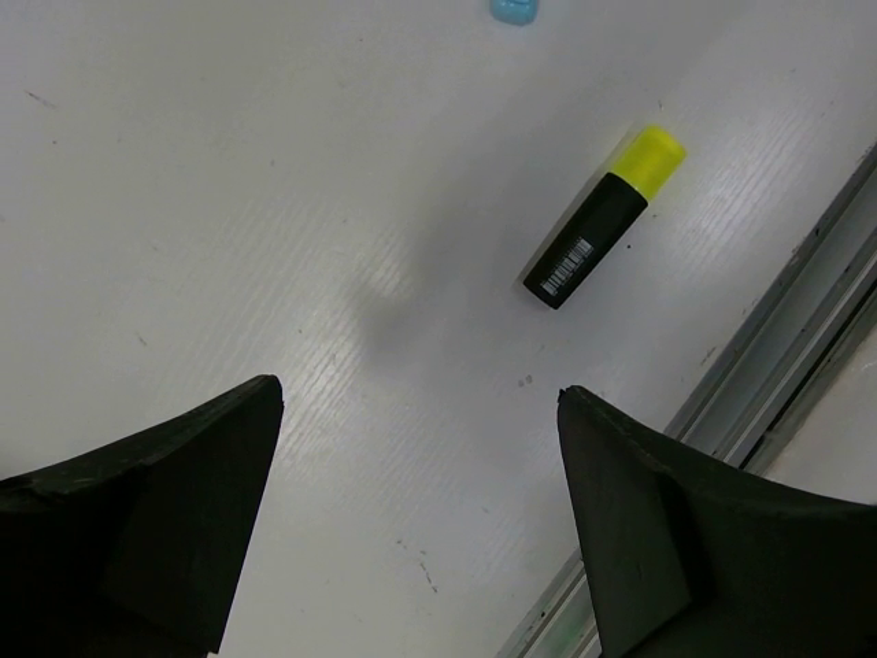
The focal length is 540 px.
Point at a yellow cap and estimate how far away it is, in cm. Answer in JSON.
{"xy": [650, 161], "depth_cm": 27.3}
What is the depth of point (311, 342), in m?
0.294
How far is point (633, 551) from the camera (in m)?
0.091
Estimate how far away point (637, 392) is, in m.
0.302
